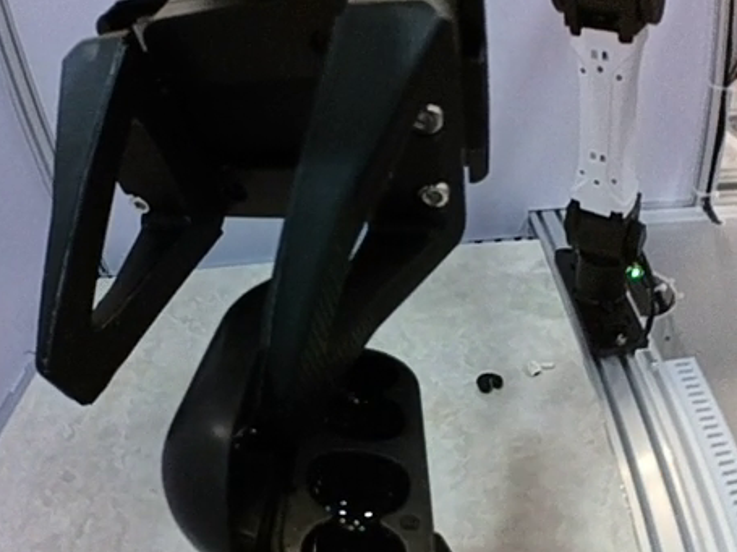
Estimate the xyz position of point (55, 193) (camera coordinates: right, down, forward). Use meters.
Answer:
(-0.064, -0.017, 0.100)

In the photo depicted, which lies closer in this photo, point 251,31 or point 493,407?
point 251,31

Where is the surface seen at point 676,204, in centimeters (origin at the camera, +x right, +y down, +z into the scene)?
(49.2, -11.3, 78.3)

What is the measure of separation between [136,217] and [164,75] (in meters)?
0.79

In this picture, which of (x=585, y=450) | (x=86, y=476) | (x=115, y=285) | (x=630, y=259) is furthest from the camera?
(x=630, y=259)

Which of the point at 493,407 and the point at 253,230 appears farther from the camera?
the point at 253,230

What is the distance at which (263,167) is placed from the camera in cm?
14.1

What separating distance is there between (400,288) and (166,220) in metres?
0.07

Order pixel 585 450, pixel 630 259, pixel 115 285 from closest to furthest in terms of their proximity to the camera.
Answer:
pixel 115 285, pixel 585 450, pixel 630 259

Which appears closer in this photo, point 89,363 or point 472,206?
point 89,363

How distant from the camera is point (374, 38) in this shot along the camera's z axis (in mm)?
92

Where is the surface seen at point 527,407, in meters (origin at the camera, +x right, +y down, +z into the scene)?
(0.159, 0.131, 0.526)

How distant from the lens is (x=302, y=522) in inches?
2.94

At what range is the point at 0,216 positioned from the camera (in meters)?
0.67

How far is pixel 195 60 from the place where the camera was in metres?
0.12

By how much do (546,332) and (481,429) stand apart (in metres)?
0.16

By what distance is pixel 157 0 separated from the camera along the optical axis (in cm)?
12.3

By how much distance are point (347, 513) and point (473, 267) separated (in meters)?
0.66

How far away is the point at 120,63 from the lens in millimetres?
107

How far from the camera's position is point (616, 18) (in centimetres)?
39.2

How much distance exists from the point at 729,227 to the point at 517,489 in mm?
562

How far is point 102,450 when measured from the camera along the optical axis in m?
0.54

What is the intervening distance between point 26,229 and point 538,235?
767 mm
